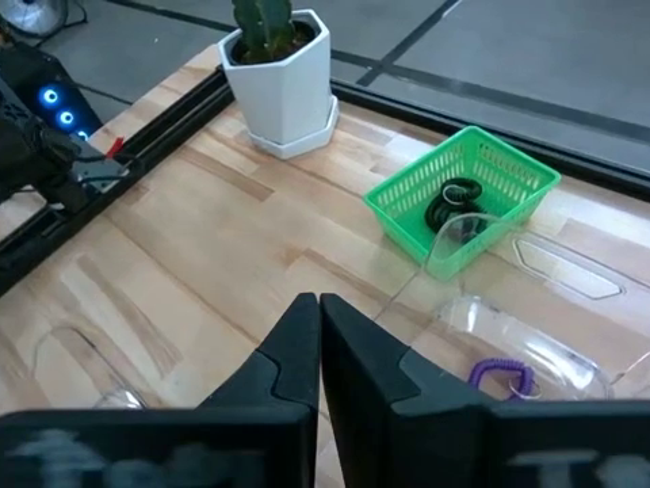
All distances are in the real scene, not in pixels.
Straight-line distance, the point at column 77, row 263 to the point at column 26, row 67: 66.9 in.
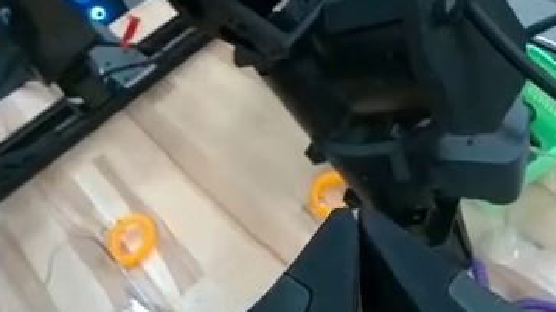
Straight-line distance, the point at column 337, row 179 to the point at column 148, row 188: 8.7 in.
